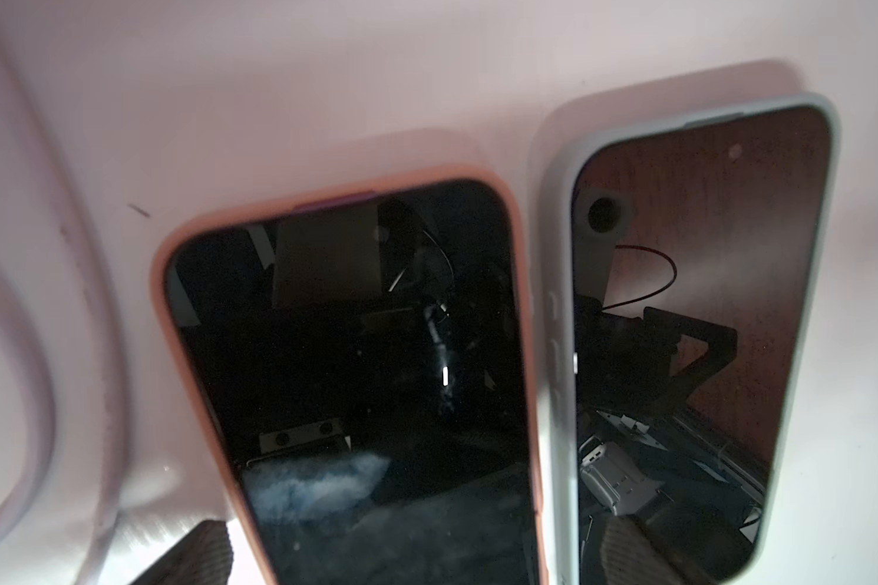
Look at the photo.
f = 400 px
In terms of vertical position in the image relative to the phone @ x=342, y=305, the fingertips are further down.
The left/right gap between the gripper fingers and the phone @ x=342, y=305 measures 17 mm left.
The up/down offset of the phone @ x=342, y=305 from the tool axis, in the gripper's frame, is 49 mm up.
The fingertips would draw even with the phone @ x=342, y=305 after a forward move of 17 mm.
